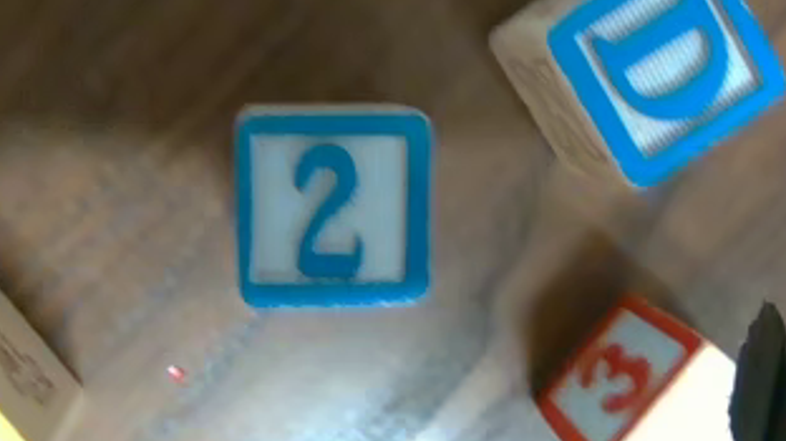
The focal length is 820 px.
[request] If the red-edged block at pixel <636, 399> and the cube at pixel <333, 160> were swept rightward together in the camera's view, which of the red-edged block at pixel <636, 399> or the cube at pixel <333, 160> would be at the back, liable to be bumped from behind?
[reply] the cube
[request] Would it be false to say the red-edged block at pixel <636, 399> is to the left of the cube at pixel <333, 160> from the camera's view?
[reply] yes
